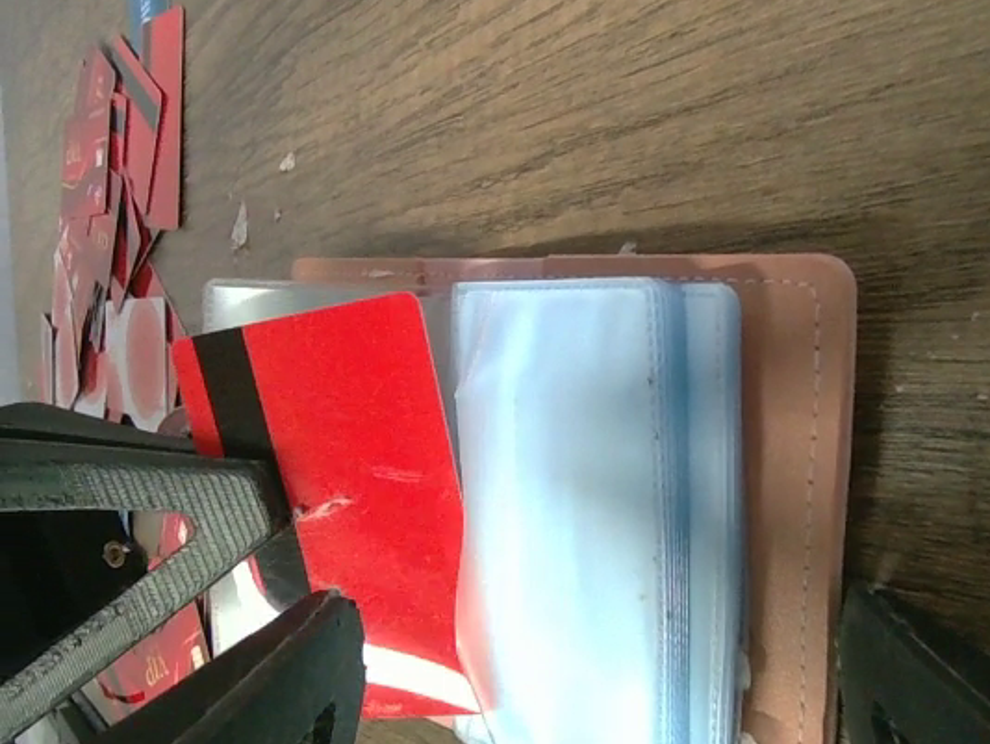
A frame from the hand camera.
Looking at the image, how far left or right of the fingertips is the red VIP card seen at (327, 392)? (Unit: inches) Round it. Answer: It's 2 in to the left.
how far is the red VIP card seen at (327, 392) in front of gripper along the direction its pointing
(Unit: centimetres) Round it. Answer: The red VIP card seen at (327, 392) is 5 cm ahead.
